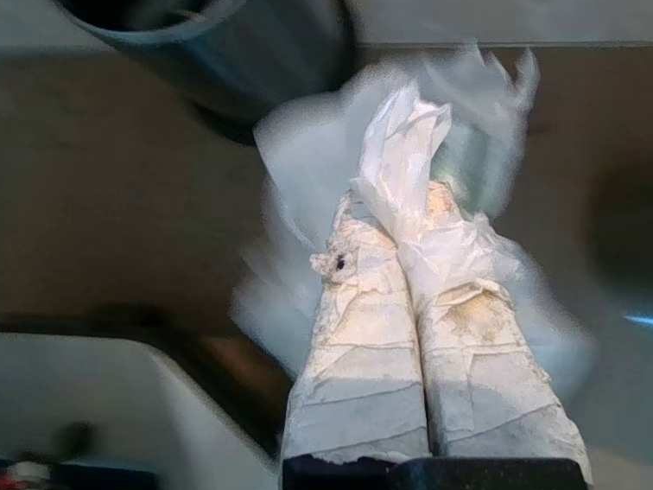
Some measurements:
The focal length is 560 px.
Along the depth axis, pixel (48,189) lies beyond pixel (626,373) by 133 mm.
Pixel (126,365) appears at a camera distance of 437 mm.
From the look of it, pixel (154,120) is 721 mm from the camera.
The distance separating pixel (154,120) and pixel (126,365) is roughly 386 mm.
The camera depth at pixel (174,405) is 434 mm.
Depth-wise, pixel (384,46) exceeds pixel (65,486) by 221 mm.
